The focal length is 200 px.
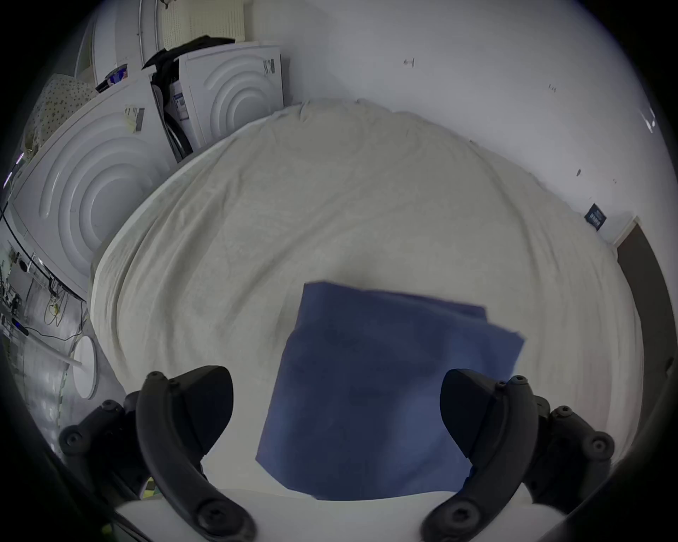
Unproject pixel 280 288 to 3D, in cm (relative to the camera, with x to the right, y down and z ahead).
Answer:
(-6.5, 1.7, 21.4)

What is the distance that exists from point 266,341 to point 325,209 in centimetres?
19.0

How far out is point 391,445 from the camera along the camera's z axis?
5.02 inches

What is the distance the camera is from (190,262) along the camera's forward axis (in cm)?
22.4

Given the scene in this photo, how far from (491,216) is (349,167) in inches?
11.22

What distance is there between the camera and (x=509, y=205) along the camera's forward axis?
33.2 cm

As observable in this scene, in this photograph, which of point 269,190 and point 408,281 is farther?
point 269,190

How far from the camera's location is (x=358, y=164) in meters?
0.345

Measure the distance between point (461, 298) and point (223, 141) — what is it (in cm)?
64.2

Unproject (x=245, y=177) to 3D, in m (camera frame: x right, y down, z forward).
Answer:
(-0.172, -0.173, 0.317)

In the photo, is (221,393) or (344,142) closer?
(221,393)

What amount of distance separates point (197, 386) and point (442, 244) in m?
0.292

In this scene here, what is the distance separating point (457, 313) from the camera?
0.201m

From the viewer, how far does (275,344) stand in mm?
184

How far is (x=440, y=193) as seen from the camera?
31.6cm

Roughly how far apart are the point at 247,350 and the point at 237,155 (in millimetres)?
414

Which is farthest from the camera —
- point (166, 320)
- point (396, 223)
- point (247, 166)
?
point (247, 166)

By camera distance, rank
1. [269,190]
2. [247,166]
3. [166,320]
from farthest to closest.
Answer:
[247,166] > [269,190] > [166,320]

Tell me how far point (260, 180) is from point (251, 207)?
0.071 m

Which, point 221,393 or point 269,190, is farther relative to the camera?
point 269,190

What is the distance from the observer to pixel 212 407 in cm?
5.9

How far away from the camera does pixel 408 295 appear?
213 millimetres

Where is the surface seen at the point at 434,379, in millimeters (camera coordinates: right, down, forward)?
(90, 102, 159)
